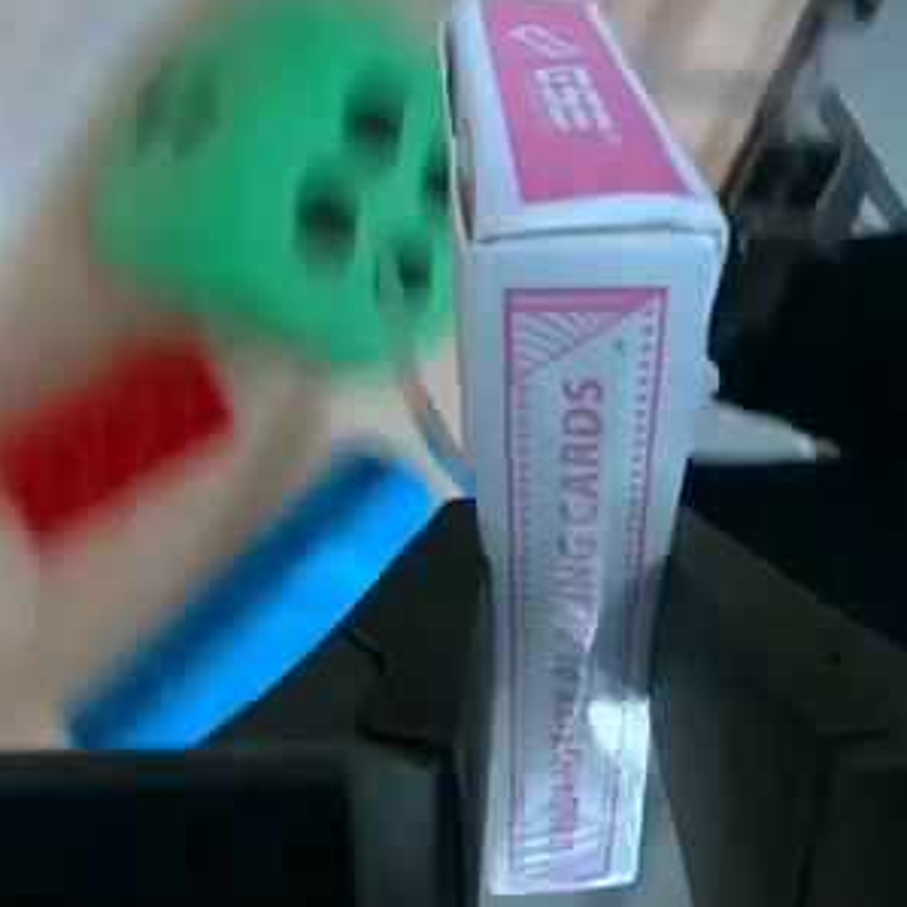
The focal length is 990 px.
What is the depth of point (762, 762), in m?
0.064
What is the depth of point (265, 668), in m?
0.298
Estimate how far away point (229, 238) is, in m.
0.219
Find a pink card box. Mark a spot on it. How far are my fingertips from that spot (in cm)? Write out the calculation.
Where the fingertips would meet: pixel (573, 555), depth ~ 11.0 cm
Pink card box: pixel (550, 435), depth ~ 8.6 cm
Ahead = object depth - fingertip depth = 8.6 - 11.0 = -2.4 cm
Right of the fingertips ~ -0.4 cm
Down from the fingertips ~ -1.5 cm
Total distance = sqrt(ahead**2 + right**2 + down**2) = sqrt((-2.4)**2 + (-0.4)**2 + (-1.5)**2) = 2.9 cm
